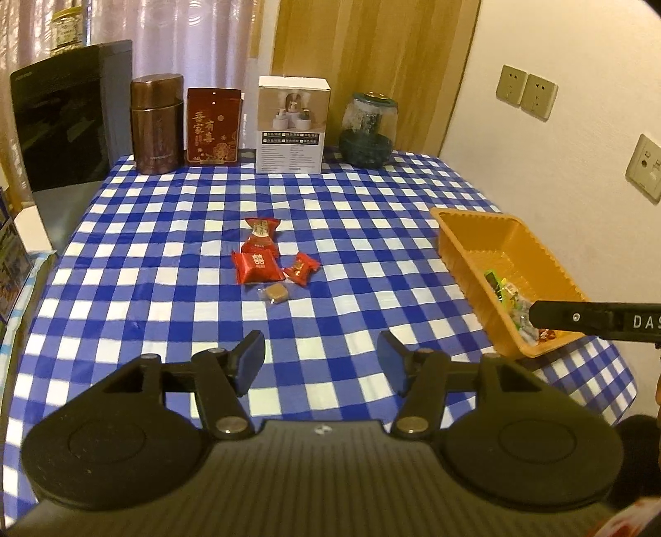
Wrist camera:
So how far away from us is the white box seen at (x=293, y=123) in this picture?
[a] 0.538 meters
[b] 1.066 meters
[a]
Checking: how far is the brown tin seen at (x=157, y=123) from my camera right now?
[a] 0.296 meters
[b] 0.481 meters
[b]
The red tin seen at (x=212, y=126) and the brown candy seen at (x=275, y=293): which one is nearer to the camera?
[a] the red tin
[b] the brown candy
[b]
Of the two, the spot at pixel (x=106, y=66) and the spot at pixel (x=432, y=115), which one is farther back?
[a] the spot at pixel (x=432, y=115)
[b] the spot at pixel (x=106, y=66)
[a]
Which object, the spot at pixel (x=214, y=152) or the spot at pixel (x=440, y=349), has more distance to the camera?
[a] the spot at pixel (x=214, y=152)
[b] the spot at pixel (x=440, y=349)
[a]
